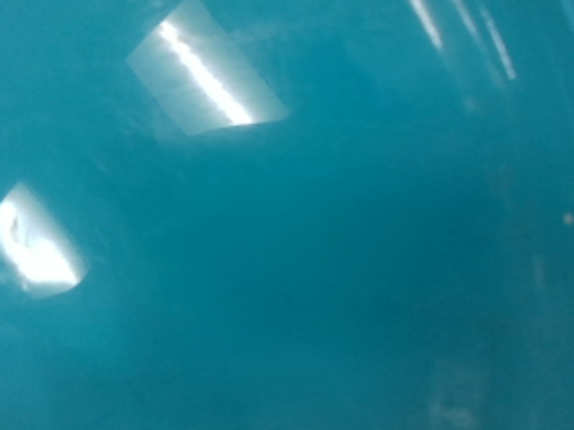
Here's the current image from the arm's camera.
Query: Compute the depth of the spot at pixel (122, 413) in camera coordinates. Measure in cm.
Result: 9 centimeters
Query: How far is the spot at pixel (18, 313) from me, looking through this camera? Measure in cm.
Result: 10 centimeters
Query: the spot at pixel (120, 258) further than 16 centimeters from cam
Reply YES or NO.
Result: NO
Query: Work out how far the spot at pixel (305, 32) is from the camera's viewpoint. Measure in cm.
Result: 7 centimeters
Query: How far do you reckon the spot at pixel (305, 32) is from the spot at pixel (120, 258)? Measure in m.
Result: 0.04 meters
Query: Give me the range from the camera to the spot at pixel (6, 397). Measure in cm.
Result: 10 centimeters
